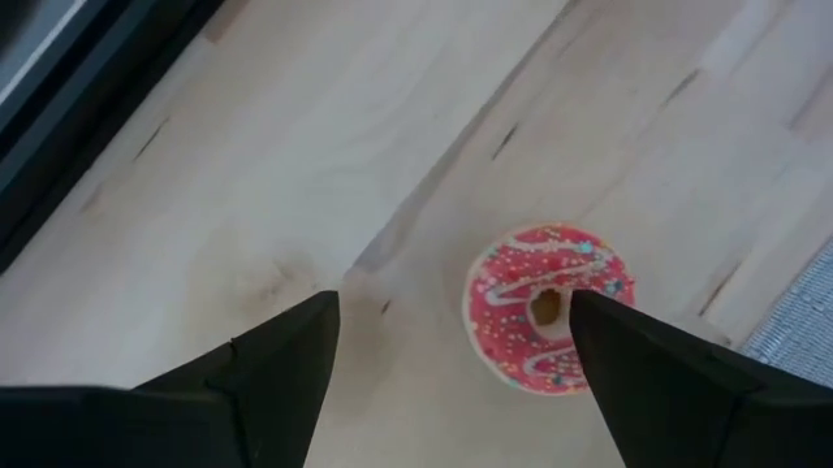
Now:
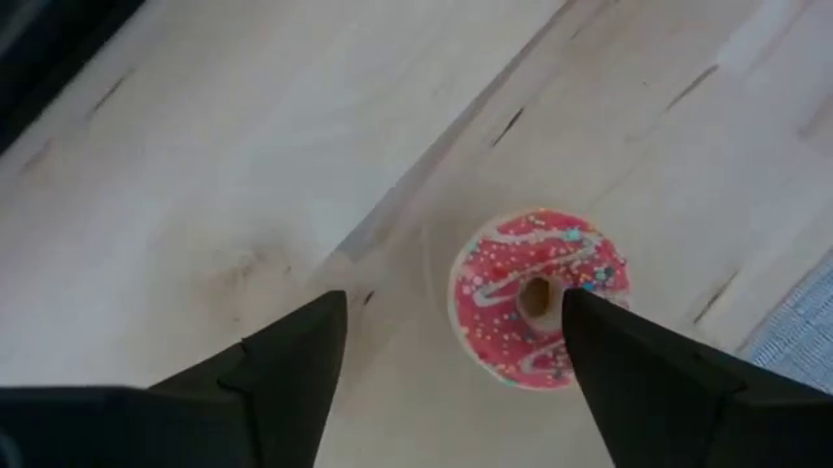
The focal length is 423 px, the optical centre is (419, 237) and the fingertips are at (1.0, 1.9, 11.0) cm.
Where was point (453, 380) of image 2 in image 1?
[467, 382]
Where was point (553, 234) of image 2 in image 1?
[566, 246]
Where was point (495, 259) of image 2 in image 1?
[510, 263]
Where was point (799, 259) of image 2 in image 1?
[799, 248]
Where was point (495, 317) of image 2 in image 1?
[504, 316]
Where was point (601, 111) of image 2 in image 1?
[594, 119]
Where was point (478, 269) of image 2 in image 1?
[493, 271]
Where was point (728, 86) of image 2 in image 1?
[713, 87]
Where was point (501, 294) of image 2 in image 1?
[512, 296]
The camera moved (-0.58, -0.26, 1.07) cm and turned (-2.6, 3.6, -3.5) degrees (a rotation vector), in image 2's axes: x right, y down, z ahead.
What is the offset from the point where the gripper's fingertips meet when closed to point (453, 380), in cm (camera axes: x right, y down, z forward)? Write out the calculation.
Same point in image 1: (467, 382)
Lens distortion: small
With the camera's turn undone = (467, 382) rotated by (2.6, -3.6, 3.5) degrees = (432, 362)
Disparity in x = 432 − 453 = -21 px
Pixels from centre = 432 − 419 = 13 px
Depth = (focal length × move right − pixels from centre × move ahead) / disparity = (423 × (-0.58) − 13 × 1.07) / (-21) = (-245.34 − 13.91) / (-21) = -259.25 / (-21) = 12.3 cm
Right of the camera = (x − centre x) × depth / focal length = (453 − 419) × 12.3 / 423 = 1.0 cm
Down from the camera = (y − centre y) × depth / focal length = (380 − 237) × 12.3 / 423 = 4.2 cm
From the fingertips = (right, down, depth) − fingertips = (1.0, 4.2, 12.3) − (1.0, 1.9, 11.0) = (0.0, 2.3, 1.3) cm
Would the fingertips close on that exact spot? no
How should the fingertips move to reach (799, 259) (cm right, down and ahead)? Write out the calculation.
Same point in image 1: (799, 248)
Lens distortion: small
With the camera's turn undone = (799, 248) rotated by (2.6, -3.6, 3.5) degrees = (752, 250)
Disparity in x = 752 − 799 = -47 px
Pixels from centre = 752 − 419 = 333 px
Depth = (focal length × move right − pixels from centre × move ahead) / disparity = (423 × (-0.58) − 333 × 1.07) / (-47) = (-245.34 − 356.31) / (-47) = -601.65 / (-47) = 12.8 cm
Right of the camera ≈ 11.7 cm
Down from the camera ≈ 0.7 cm
From the fingertips = (right, down, depth) − fingertips = (11.7, 0.7, 12.8) − (1.0, 1.9, 11.0) = (10.7, -1.2, 1.8) cm
Would the fingertips close on that exact spot? no
